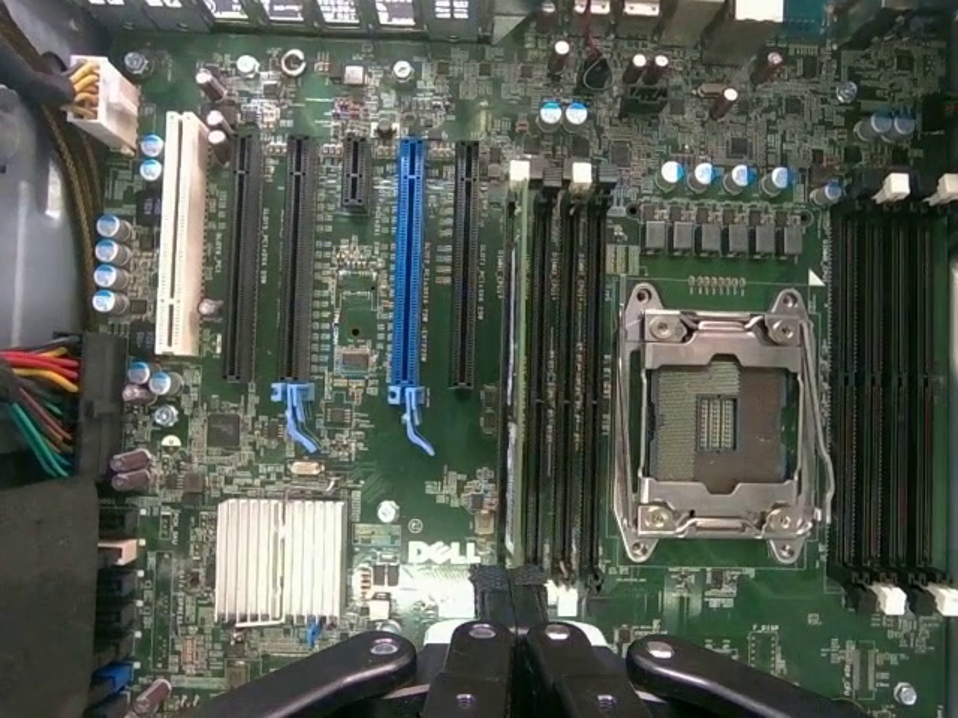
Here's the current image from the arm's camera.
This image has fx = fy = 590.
Question: If this photo were printed as a transparency, would the CPU socket appear on the left or right when viewed face-up?
(A) right
(B) left
Answer: A

Question: Using top-left origin pixel coordinates, which of the heatsink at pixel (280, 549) or the CPU socket has the minimum vertical coordinate?
(A) the heatsink
(B) the CPU socket
Answer: B

Question: Does hugging the left side of the frame give less or more clearance from the CPU socket than hugging the right side?
(A) more
(B) less
Answer: A

Question: In top-left-origin pixel coordinates, would checking whether the y of the CPU socket is below the y of the heatsink numerically return true?
(A) yes
(B) no
Answer: A

